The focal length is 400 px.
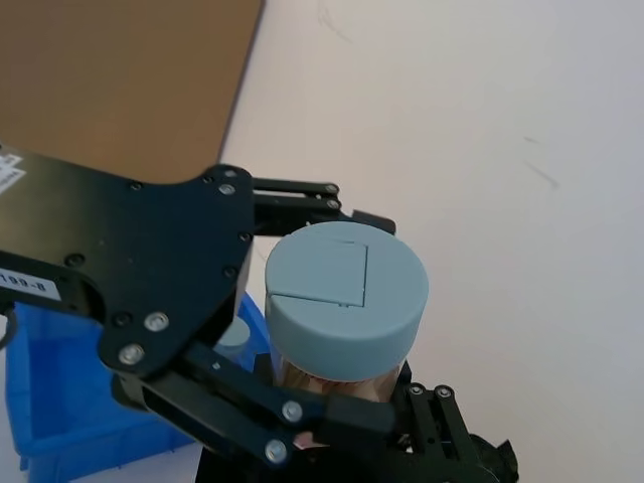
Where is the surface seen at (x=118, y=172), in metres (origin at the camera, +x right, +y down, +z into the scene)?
(-0.355, -0.123, 0.698)

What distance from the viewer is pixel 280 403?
10.0 cm

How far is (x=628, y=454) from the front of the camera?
32.3 centimetres

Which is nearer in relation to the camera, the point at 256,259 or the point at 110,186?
the point at 110,186

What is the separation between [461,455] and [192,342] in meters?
0.09

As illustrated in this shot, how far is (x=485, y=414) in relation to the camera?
0.41m

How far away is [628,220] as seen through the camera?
1.052ft

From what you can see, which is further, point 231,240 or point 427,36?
point 427,36

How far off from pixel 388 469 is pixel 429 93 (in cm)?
43.5

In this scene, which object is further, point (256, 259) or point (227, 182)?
point (256, 259)

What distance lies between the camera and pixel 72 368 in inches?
15.81

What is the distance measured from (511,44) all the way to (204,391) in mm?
431

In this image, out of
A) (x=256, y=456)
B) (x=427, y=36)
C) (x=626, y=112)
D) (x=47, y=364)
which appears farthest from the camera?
(x=427, y=36)

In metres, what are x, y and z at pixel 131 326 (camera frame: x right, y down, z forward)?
(-0.049, 0.022, 0.104)

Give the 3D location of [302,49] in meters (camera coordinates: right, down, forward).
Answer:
(-0.026, -0.303, 0.622)

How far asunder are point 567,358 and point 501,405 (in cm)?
8.4

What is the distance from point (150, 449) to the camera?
35.5cm

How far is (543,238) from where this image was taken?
0.37 m

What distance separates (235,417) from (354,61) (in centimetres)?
53.5

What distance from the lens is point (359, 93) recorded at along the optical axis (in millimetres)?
536

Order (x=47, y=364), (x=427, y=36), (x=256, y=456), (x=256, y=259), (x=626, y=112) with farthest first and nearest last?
(x=256, y=259) > (x=427, y=36) > (x=47, y=364) > (x=626, y=112) > (x=256, y=456)

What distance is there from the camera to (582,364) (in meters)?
0.35

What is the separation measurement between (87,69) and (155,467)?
0.54m
